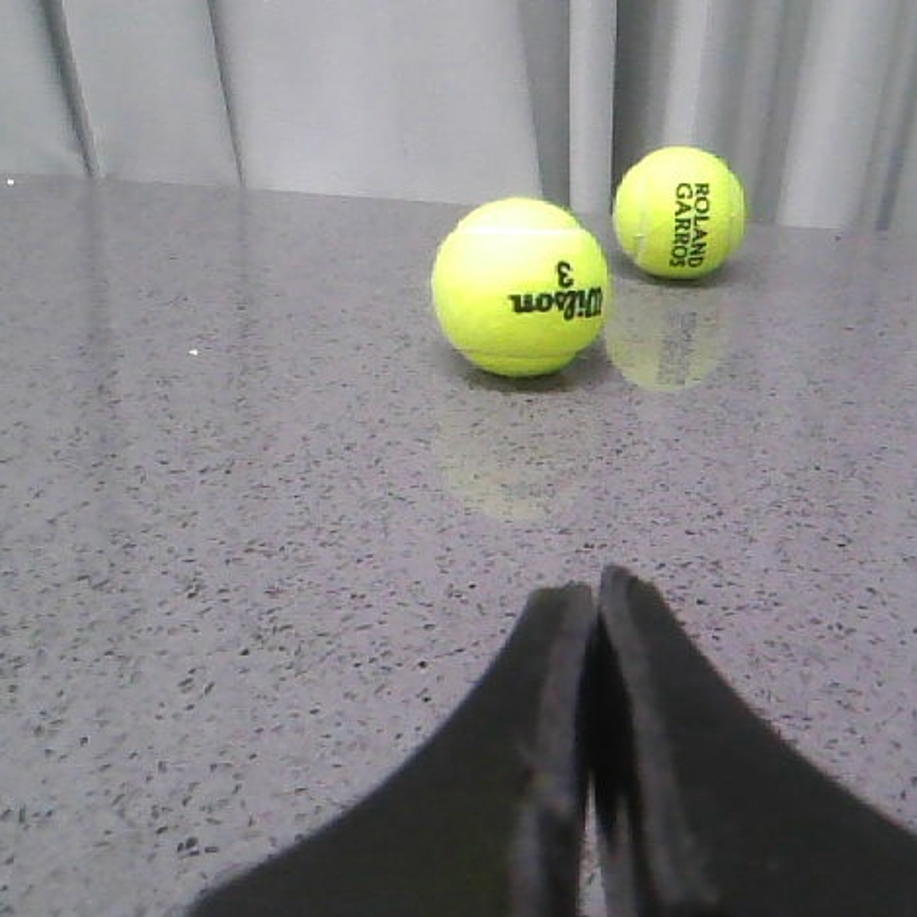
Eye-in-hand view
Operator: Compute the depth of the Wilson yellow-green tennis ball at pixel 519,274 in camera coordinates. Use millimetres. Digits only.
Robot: 342
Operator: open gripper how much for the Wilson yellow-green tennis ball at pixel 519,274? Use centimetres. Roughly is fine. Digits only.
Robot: 7
